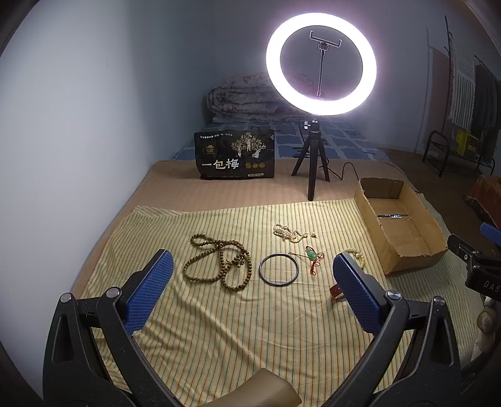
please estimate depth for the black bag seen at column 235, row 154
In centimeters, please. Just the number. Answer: 55.4
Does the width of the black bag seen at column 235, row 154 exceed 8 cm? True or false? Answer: true
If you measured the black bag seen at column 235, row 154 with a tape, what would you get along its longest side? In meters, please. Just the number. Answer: 0.235
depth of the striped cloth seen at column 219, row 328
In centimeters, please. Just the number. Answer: 24.1
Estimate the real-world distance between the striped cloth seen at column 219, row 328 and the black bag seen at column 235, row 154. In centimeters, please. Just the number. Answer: 45.0
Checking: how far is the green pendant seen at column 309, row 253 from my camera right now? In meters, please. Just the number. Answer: 0.352
